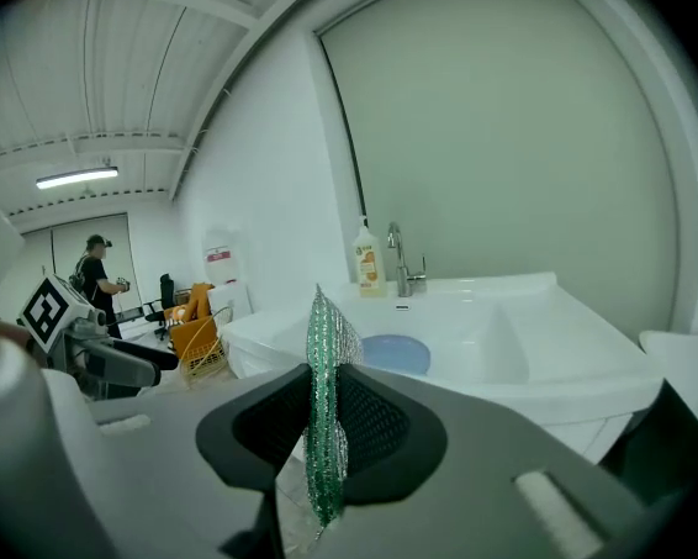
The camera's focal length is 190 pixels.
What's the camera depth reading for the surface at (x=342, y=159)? 803 mm
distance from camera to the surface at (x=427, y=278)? 737 mm
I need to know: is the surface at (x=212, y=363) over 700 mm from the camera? Yes
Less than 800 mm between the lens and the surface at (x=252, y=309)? No
